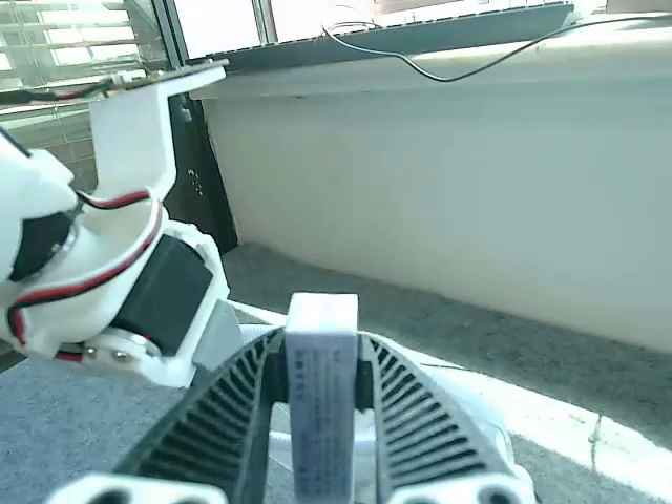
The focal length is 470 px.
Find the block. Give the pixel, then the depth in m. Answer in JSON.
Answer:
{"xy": [320, 399], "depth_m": 0.125}

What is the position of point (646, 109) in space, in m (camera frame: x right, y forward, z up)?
(0.223, 0.355, 0.107)

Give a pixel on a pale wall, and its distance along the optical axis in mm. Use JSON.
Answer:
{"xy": [473, 210], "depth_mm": 491}

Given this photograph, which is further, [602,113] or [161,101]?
[602,113]

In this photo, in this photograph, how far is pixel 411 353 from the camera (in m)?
0.48

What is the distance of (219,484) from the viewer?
0.258 feet

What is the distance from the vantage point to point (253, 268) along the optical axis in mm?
711

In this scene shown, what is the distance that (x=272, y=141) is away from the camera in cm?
64.3

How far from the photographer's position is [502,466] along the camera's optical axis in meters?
0.08

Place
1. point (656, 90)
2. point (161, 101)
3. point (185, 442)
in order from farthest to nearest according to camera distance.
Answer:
point (656, 90) > point (161, 101) > point (185, 442)

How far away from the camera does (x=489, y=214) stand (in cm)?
48.1

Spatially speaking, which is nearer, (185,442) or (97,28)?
(185,442)

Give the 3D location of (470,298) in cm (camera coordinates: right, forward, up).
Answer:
(13.9, 54.1, -5.3)

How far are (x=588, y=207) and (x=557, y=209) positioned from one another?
0.03 m

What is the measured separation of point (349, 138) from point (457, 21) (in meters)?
0.19

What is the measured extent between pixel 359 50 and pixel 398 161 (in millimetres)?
124

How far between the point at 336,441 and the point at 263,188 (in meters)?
0.60

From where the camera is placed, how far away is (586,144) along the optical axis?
0.39m

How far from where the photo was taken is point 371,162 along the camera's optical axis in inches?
21.59
